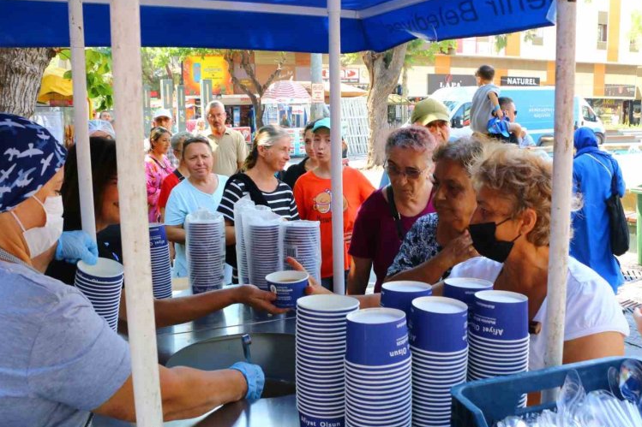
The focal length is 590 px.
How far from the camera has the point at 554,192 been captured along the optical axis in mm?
1237

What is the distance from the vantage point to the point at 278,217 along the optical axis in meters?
2.96

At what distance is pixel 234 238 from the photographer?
3.87 meters

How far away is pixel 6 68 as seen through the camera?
465 centimetres

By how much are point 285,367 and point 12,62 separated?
3555 millimetres

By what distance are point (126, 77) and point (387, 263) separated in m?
2.34

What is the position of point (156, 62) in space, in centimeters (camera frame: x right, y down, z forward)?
(-712, -654, 2605)

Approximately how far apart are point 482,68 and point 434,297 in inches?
233

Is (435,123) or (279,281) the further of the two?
(435,123)

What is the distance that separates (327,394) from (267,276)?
1165 mm

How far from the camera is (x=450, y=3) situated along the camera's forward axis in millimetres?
3129

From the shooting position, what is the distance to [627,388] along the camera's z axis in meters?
1.23

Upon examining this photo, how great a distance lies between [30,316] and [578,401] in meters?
1.13

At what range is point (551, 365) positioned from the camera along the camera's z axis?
4.34ft

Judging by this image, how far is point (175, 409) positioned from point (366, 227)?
1.84 meters

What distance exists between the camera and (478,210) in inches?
79.6

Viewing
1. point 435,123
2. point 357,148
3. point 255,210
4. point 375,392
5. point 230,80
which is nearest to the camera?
point 375,392

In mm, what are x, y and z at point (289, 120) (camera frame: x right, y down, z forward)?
(-1321, -3913, 24943)

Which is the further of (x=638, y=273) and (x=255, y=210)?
(x=638, y=273)

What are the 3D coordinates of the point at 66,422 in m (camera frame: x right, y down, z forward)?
(-0.57, 0.47, 1.36)

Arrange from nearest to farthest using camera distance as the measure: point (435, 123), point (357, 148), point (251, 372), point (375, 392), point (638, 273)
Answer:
point (375, 392) → point (251, 372) → point (435, 123) → point (638, 273) → point (357, 148)

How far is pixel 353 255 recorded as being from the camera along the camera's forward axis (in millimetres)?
3236

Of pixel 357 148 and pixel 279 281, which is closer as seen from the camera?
pixel 279 281
